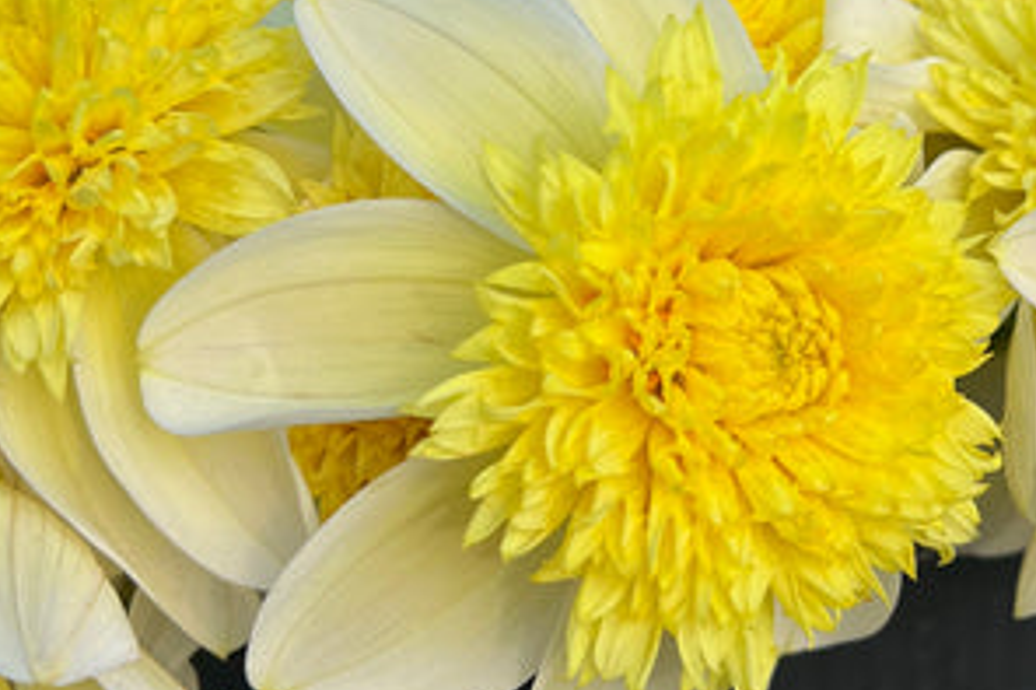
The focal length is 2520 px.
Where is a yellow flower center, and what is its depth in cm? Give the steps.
Pixel: (722, 376)
Edges: (638, 684), (778, 82)
Size in pixels = √((778 - 638)² + (684 - 82)²) = 618 px
Actual size ≈ 8.7 cm
Depth = focal length × actual size / size in pixels = 2520 × 8.7 / 618 = 35.5 cm
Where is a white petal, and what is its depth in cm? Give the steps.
Pixel: (316, 320)
Edges: (141, 383), (505, 250)
Size in pixels = √((505 - 141)² + (383 - 250)²) = 388 px
Actual size ≈ 5.6 cm
Depth = focal length × actual size / size in pixels = 2520 × 5.6 / 388 = 36.4 cm
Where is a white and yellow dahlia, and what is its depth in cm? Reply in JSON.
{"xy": [589, 352], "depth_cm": 34.9}
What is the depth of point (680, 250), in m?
0.352
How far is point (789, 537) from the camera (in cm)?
35.9
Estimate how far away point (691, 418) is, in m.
0.351
